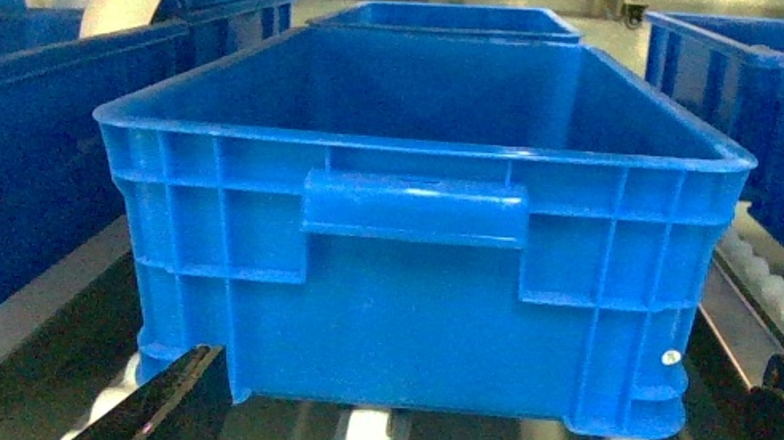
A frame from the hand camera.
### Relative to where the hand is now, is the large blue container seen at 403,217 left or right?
The large blue container seen at 403,217? left.

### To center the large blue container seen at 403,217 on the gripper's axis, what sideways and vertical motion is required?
Go 23 mm left and 83 mm down.

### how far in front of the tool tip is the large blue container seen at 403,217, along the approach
That'd be 175 mm.

